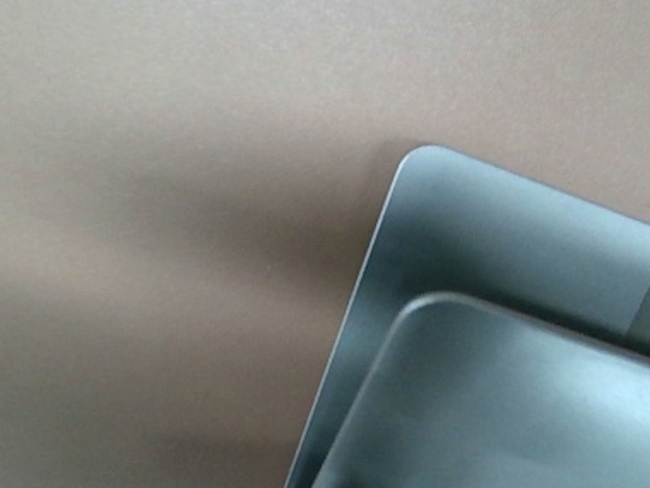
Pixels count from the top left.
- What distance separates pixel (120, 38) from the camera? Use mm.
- 187 mm
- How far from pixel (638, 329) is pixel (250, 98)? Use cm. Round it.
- 13 cm
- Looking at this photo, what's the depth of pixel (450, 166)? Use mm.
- 186 mm
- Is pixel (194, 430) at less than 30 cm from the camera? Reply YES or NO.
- YES
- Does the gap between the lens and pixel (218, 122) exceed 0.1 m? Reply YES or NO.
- YES
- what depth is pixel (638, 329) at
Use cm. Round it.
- 19 cm
